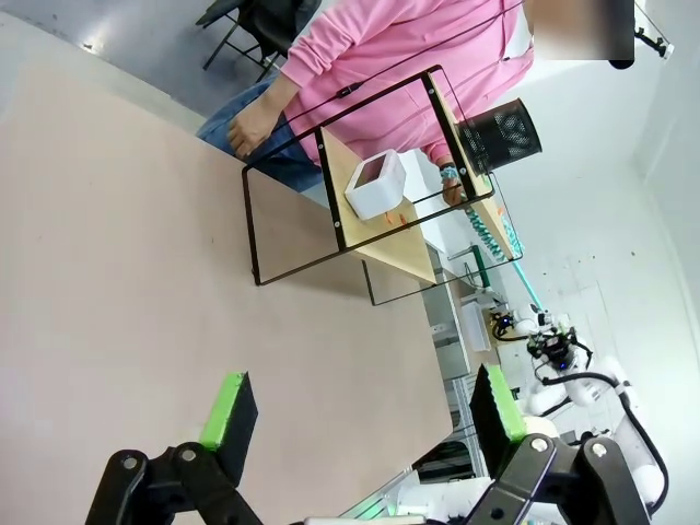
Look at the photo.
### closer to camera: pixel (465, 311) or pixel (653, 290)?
pixel (465, 311)

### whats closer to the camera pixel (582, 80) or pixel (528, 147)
pixel (528, 147)

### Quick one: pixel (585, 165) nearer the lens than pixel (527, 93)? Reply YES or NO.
NO

